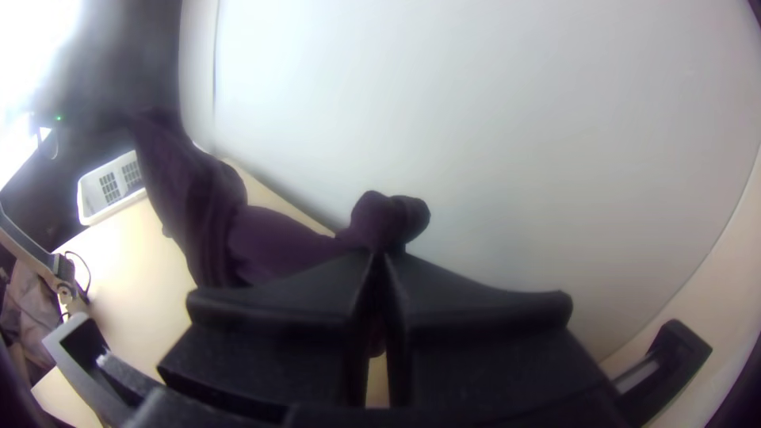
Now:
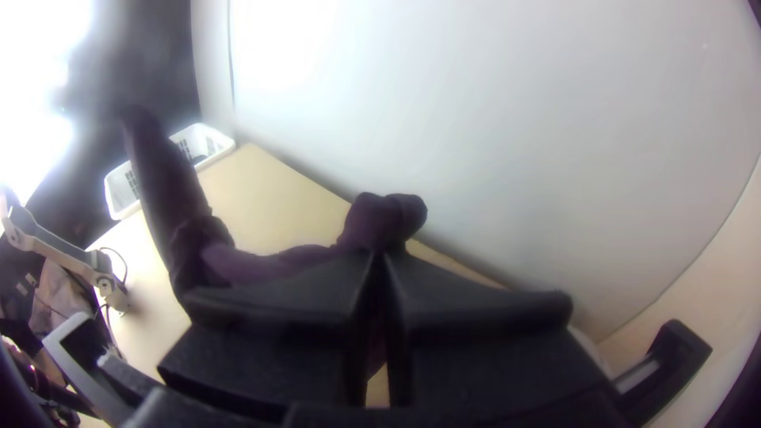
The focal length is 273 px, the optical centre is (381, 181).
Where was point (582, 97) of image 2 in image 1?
[575, 118]
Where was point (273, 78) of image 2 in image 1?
[254, 91]
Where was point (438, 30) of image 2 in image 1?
[428, 46]
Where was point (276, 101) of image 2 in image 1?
[255, 114]
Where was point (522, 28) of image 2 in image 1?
[516, 45]
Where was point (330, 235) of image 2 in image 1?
hidden
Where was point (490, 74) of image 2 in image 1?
[480, 93]
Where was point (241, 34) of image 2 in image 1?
[226, 43]
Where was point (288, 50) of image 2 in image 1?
[271, 62]
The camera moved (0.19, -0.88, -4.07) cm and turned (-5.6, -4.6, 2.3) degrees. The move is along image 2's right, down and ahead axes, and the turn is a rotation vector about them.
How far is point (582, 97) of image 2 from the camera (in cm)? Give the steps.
Same point in image 1: (575, 118)
Lens distortion: too large to triangulate
Estimated depth: about 41.0 cm
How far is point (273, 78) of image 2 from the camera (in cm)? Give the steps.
Same point in image 1: (254, 91)
Lens distortion: too large to triangulate
Estimated depth: about 90.0 cm
